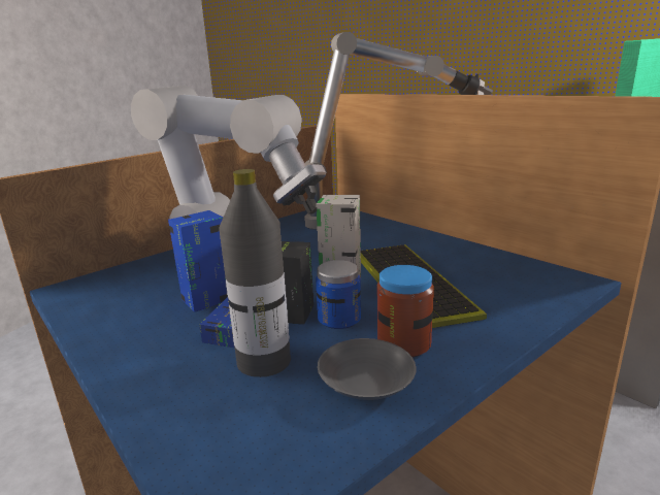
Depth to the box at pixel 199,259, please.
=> approximately 89.5 cm
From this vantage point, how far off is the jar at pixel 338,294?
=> approximately 81.5 cm
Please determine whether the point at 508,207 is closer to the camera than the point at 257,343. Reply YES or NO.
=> NO
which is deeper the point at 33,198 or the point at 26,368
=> the point at 26,368
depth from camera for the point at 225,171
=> approximately 129.8 cm
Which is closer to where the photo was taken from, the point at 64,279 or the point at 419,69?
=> the point at 64,279
